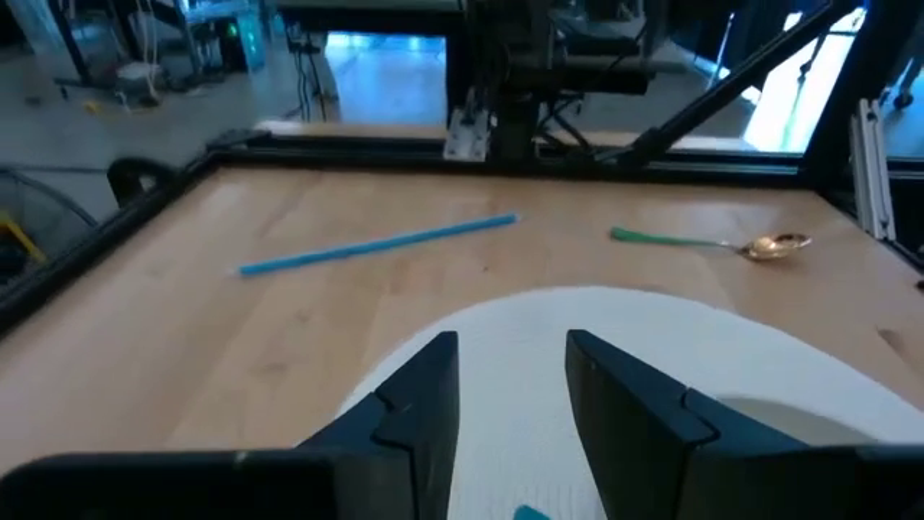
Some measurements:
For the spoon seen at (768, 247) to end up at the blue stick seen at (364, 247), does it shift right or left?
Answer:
Left.
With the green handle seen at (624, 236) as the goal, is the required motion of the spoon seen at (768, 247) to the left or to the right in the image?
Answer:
Left.
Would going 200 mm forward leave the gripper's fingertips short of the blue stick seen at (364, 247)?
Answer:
Yep.
